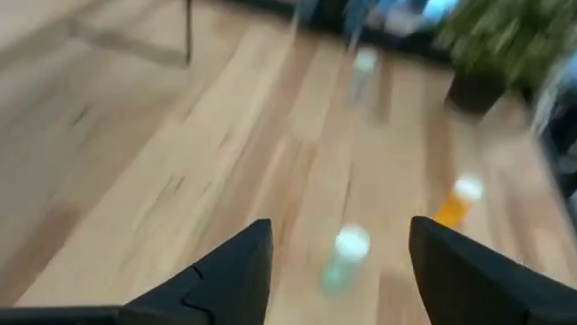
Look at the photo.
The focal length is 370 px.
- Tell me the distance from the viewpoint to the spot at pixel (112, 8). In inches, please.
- approximately 23.3in
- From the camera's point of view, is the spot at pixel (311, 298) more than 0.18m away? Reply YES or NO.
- YES
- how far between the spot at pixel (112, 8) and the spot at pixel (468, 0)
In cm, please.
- approximately 51.9cm
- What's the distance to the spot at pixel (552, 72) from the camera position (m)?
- approximately 0.447m
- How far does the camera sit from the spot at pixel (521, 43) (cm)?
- approximately 42.5cm
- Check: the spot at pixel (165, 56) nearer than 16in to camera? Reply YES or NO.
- NO
